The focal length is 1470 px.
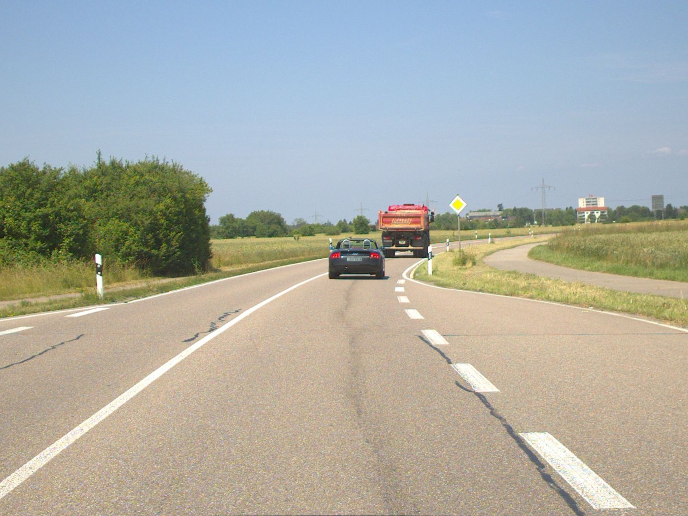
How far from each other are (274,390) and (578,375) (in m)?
3.60

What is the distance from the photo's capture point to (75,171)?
65.1 m

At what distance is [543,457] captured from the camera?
9887mm

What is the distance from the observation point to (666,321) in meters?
24.9

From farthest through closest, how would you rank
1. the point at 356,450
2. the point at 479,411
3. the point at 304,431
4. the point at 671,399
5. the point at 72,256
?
the point at 72,256 > the point at 671,399 > the point at 479,411 > the point at 304,431 > the point at 356,450

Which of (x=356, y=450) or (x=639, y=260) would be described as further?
(x=639, y=260)

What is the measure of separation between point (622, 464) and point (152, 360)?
8508 millimetres

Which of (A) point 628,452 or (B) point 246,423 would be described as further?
(B) point 246,423

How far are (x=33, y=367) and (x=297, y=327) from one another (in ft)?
25.6

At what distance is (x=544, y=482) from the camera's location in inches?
360

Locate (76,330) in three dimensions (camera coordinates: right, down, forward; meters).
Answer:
(-4.14, 1.12, 22.81)

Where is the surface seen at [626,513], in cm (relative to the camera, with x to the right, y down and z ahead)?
(156, 140, 817)

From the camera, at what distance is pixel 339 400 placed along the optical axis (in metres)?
13.4

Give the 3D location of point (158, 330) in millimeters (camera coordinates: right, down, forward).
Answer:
(-2842, 1111, 22601)

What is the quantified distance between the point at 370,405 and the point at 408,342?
7175 mm

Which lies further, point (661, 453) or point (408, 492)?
point (661, 453)

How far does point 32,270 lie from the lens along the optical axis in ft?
175

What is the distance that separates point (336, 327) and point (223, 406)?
10955 millimetres

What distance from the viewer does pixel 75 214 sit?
2497 inches

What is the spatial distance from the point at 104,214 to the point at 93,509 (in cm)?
5703

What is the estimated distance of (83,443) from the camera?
10497mm

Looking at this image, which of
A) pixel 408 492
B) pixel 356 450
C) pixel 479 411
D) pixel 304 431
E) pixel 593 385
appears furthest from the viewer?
pixel 593 385

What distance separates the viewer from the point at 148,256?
69.2 meters
